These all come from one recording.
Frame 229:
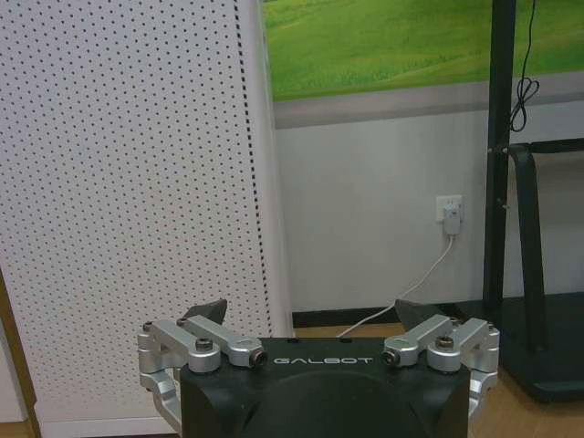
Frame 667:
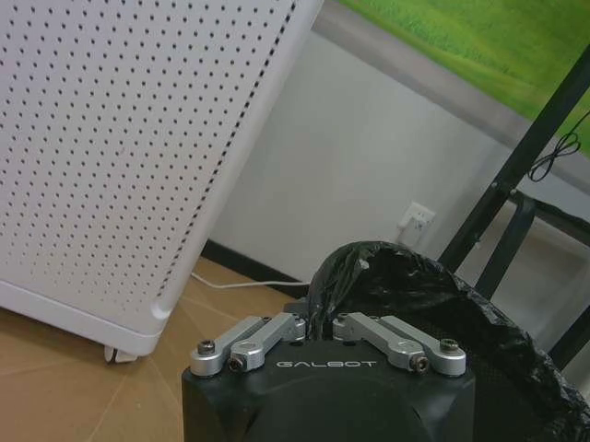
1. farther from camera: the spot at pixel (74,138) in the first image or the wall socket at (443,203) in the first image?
The wall socket at (443,203) in the first image.
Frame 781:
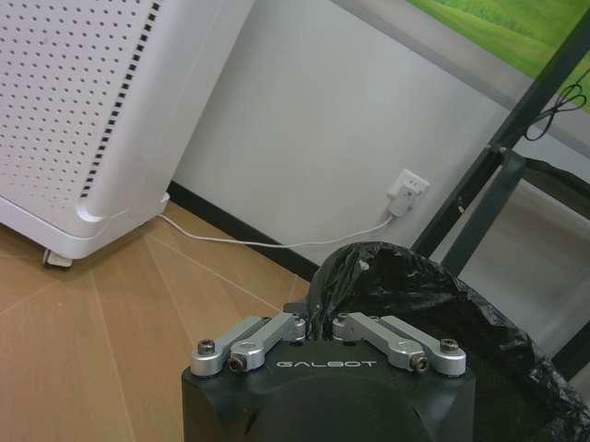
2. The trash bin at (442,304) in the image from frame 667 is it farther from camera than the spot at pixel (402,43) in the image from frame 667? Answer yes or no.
No.
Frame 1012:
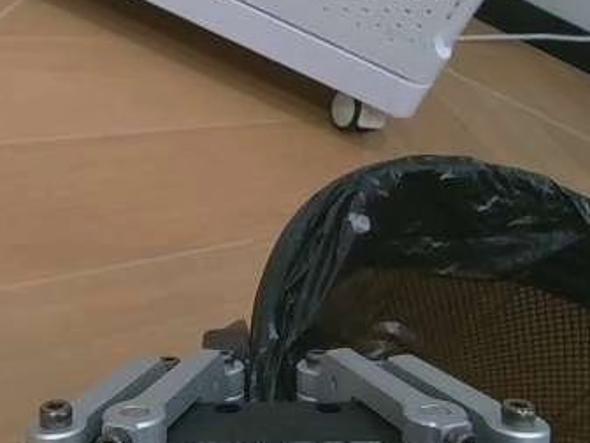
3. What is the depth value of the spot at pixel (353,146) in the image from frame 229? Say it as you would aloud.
One hundred fourteen centimetres.
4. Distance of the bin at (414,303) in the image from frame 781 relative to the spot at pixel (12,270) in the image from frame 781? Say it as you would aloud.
Sixty-four centimetres.
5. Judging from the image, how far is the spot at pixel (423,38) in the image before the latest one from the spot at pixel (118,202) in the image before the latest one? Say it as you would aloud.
Eighty-one centimetres.
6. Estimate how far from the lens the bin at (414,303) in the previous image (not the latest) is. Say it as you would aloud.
Twenty-seven centimetres.
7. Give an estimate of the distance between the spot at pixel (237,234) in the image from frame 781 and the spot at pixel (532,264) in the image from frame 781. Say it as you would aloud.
Eighty-six centimetres.
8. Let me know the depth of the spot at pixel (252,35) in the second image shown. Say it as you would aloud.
Forty-three centimetres.
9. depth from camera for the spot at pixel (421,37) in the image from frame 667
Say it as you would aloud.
Ninety-two centimetres.
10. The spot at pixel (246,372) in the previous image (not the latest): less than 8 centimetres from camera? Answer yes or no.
No.
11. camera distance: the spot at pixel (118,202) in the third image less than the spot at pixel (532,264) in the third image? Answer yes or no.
Yes.
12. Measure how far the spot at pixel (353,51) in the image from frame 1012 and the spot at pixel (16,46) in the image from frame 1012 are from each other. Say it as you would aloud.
Thirty-three centimetres.
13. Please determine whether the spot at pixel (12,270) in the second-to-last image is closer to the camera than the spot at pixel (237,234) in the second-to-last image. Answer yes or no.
Yes.
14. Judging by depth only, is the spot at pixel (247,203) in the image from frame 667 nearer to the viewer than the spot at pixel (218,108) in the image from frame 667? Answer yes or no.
No.
